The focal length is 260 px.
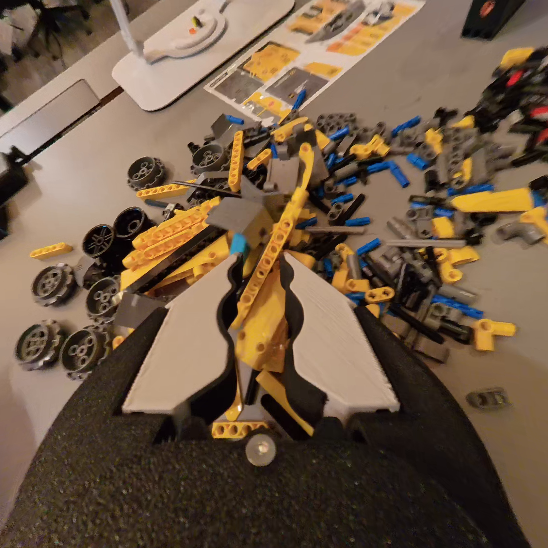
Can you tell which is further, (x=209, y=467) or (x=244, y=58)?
(x=244, y=58)

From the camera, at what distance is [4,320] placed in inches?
8.94

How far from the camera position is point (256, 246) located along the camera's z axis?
0.509ft

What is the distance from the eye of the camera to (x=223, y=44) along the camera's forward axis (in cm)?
32.3

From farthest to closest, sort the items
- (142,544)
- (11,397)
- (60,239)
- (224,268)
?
1. (60,239)
2. (11,397)
3. (224,268)
4. (142,544)

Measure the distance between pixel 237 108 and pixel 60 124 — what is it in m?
0.270

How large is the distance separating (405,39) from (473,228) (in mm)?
208

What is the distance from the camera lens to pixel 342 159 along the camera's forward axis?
0.678 feet

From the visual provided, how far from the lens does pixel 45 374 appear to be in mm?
193

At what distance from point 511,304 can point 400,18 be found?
288 millimetres

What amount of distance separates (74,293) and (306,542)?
25.6 cm

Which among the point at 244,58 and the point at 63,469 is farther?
the point at 244,58

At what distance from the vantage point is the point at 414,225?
0.573 ft

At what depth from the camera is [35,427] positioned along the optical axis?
6.97 inches

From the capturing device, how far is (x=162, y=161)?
0.268 m

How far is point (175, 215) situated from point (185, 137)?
4.36 inches

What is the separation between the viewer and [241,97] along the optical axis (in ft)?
0.912

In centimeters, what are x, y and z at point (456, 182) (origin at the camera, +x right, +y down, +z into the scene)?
(11.4, -5.8, 17.3)

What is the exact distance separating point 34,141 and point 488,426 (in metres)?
0.548

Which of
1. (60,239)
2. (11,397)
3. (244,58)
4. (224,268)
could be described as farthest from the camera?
(244,58)

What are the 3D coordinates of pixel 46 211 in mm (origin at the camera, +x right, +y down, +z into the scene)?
(-250, -68, 280)

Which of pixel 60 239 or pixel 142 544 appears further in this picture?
pixel 60 239

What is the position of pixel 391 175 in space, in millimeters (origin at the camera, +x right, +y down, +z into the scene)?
(84, -71, 197)
